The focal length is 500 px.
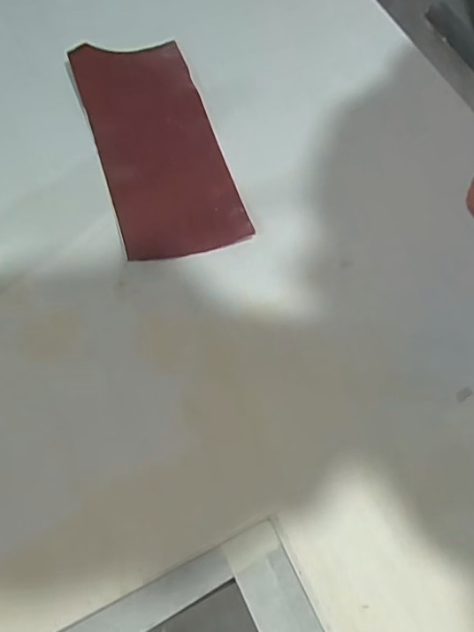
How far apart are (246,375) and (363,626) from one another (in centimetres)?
17.5

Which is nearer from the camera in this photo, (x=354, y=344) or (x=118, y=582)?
(x=118, y=582)

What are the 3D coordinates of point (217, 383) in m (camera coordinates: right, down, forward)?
(-0.013, 0.049, 0.357)

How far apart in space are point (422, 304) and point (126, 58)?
352 millimetres

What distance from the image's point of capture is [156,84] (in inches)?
18.16

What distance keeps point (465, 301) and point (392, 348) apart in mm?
68

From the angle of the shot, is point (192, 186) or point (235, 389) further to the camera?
point (192, 186)

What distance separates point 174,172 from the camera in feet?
1.453

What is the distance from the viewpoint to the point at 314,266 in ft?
1.282

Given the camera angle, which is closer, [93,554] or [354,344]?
[93,554]

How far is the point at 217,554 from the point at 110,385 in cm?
14.1

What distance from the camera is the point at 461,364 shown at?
1.119ft

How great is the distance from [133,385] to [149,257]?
0.097 metres

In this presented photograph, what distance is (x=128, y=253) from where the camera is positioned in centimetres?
38.7

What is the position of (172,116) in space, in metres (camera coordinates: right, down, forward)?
(-0.054, -0.168, 0.450)

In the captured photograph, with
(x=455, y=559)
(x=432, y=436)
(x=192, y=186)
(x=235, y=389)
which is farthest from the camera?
(x=192, y=186)

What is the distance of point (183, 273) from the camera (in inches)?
15.34

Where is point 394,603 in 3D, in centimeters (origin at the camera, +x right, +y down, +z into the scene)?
(9.4, 17.1, 27.7)

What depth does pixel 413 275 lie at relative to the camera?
38.0cm

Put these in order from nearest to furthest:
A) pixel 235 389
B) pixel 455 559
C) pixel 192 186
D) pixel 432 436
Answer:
pixel 455 559 → pixel 432 436 → pixel 235 389 → pixel 192 186

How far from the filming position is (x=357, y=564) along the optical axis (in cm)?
28.8

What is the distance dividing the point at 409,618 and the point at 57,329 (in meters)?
0.305

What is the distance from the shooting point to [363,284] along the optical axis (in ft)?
1.246
